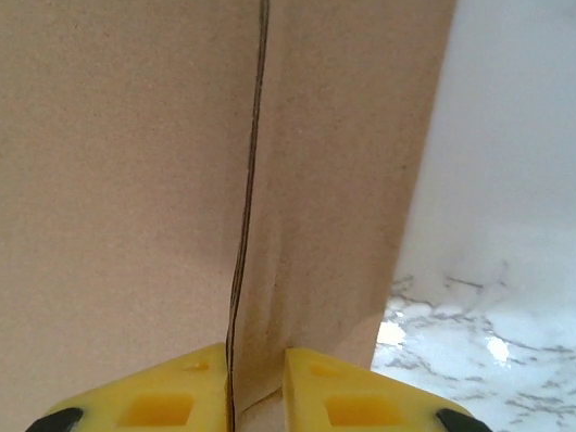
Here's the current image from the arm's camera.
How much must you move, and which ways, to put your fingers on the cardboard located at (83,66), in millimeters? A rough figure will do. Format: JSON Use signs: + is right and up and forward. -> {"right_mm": -45, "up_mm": 58, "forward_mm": 40}
